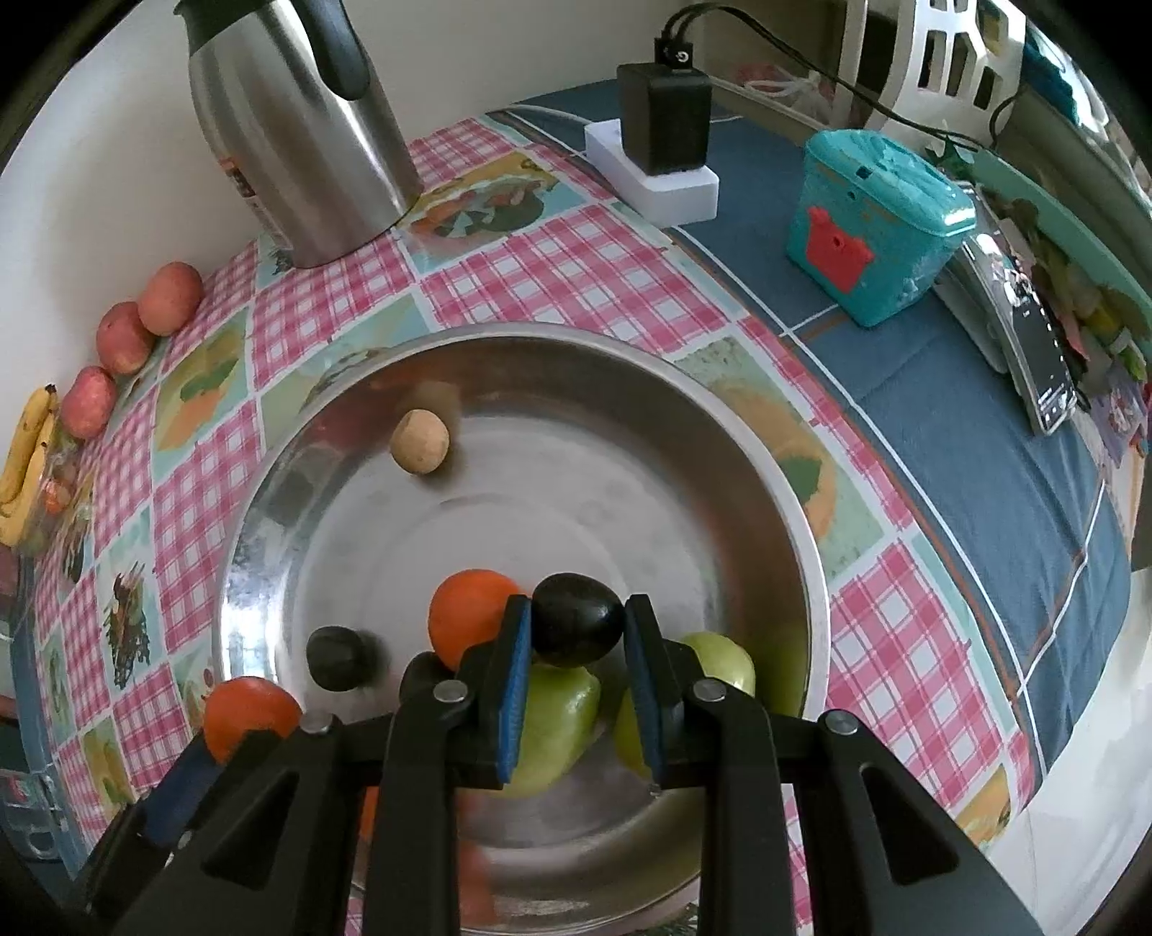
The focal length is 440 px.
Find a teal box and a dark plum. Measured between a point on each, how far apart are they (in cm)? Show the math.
Teal box: at (875, 224), depth ≈ 13.4 cm
Dark plum: at (577, 631), depth ≈ 11.3 cm
Gap in the image plane ≈ 20.5 cm
Depth gap = 13.4 − 11.3 = 2.1 cm
Total distance = √(gap in the image plane² + depth gap²) = √(20.5² + 2.1²) = 20.6 cm
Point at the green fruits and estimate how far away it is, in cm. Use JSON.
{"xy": [562, 721], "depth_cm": 11.6}
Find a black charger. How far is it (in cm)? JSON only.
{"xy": [663, 123], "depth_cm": 16.6}
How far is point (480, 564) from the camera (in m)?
0.17
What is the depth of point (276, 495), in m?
0.16
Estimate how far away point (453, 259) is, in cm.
23.0
